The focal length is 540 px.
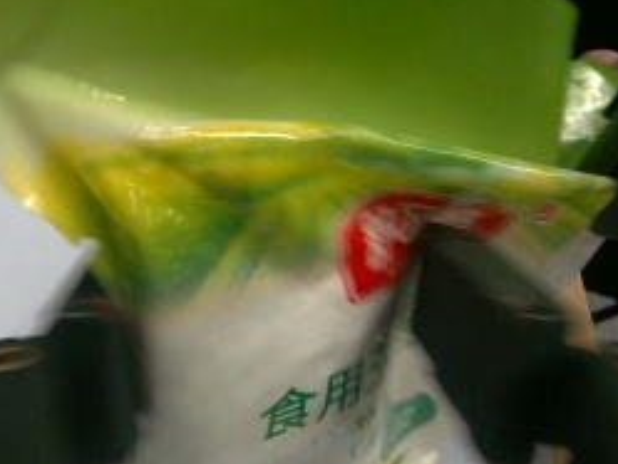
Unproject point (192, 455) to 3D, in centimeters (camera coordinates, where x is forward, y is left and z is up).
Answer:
(8.6, 1.9, -3.7)

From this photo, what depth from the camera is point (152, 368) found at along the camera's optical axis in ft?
0.262

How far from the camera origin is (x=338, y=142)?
0.253ft

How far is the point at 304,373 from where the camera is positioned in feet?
0.292

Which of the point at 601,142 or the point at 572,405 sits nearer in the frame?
the point at 572,405

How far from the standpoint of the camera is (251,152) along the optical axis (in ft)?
0.243

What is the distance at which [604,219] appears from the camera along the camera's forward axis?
9.3 cm

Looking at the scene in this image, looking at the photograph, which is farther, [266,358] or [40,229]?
[40,229]

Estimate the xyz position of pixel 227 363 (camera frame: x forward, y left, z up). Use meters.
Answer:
(0.082, 0.013, -0.020)

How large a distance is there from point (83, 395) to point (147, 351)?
1.2 centimetres

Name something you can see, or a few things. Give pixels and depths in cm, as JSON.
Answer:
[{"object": "pouch", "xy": [296, 321], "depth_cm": 8.5}]

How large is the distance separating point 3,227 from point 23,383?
24.4cm

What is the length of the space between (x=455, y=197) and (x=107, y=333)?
0.057m

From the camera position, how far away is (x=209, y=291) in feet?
0.256

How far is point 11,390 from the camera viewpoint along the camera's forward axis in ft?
0.184

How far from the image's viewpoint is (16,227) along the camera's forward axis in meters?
0.268

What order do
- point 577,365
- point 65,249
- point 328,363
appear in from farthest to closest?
point 65,249
point 328,363
point 577,365

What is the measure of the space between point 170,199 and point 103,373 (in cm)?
2.6
